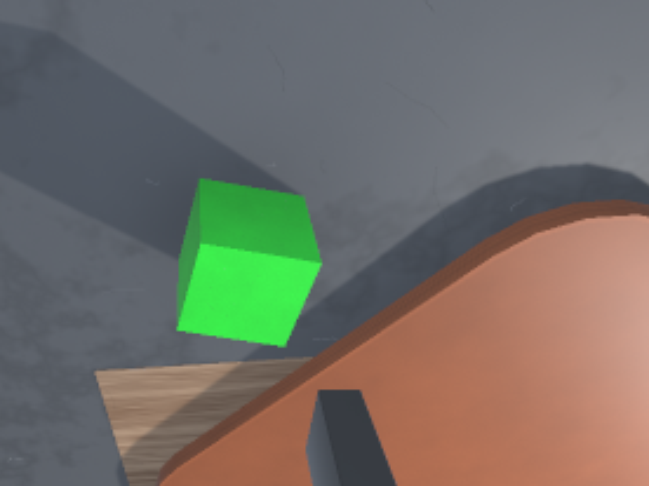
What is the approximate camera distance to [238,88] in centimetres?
21.9

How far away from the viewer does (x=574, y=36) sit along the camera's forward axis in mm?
234

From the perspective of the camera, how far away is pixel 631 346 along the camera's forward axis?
0.334m

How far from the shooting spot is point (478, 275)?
290 mm

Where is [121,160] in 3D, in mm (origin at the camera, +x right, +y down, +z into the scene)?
(-79, -32, 227)

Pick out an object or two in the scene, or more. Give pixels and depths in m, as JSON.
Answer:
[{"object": "tray", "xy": [546, 416], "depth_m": 0.362}, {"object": "block", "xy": [245, 264], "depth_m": 0.213}]

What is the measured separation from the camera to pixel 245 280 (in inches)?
8.58

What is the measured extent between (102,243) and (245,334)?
2.94 inches

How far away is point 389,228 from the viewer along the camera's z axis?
0.887 feet

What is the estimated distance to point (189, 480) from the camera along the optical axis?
0.359 meters

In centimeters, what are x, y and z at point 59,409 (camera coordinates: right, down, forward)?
(-14.5, 9.3, 30.9)

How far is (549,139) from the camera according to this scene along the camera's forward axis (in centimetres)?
25.8
